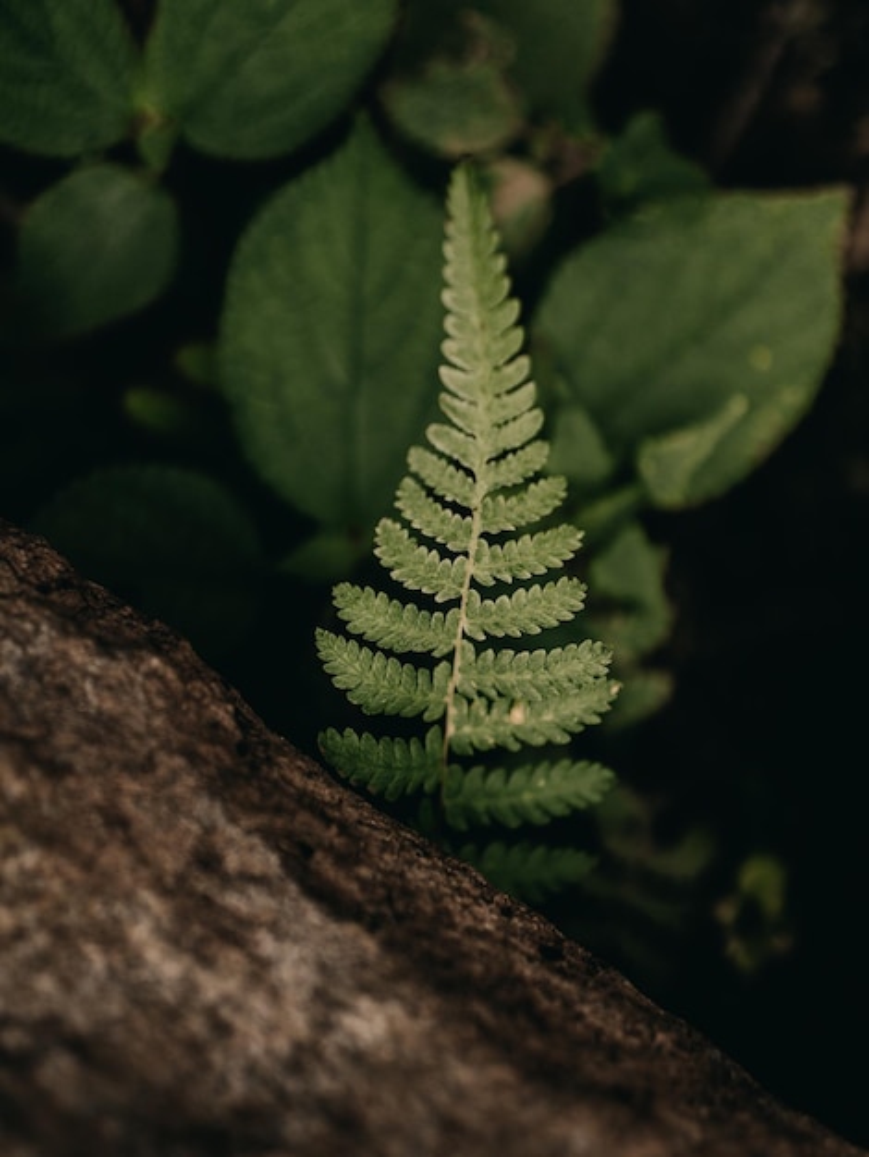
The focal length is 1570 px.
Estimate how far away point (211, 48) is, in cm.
35.9
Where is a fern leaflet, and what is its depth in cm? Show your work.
Location: (455, 577)
Edges: (466, 167), (494, 876)
Size in the image = √((494 - 466)² + (876 - 167)²) = 710 px
Actual size ≈ 14.8 cm
Depth = focal length × actual size / size in the image = 1570 × 14.8 / 710 = 32.7 cm
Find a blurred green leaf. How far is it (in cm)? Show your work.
Location: (335, 331)
Edges: (320, 520), (361, 124)
Size in the image = √((361 - 320)² + (520 - 124)²) = 398 px
Actual size ≈ 9.6 cm
Depth = focal length × actual size / size in the image = 1570 × 9.6 / 398 = 37.9 cm
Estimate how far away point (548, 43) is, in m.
0.415
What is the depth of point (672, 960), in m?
0.422
